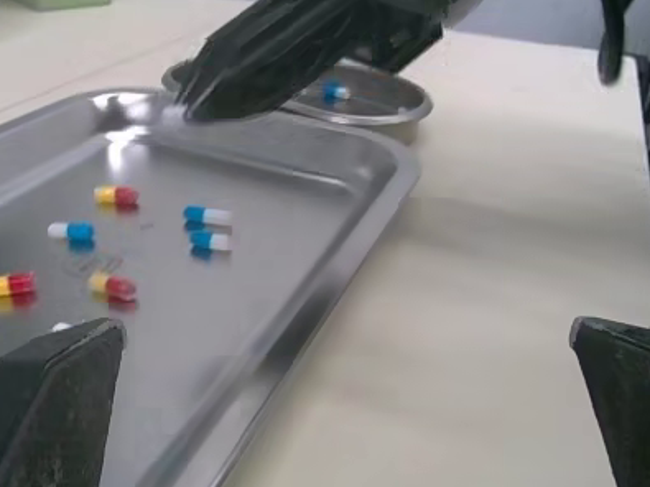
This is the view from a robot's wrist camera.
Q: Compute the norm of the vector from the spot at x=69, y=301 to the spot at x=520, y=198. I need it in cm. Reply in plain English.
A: Straight line: 23.6 cm.
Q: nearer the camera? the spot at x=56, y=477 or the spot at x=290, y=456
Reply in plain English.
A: The spot at x=56, y=477 is closest.
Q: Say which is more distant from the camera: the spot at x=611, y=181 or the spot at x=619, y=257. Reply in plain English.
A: The spot at x=611, y=181, it's more distant.
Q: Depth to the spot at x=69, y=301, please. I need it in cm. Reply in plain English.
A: The camera is 24.9 cm from the spot at x=69, y=301.
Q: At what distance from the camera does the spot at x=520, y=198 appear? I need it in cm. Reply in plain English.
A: 35.6 cm, roughly.
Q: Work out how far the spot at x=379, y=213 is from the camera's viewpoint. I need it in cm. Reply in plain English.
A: Maybe 28.7 cm.
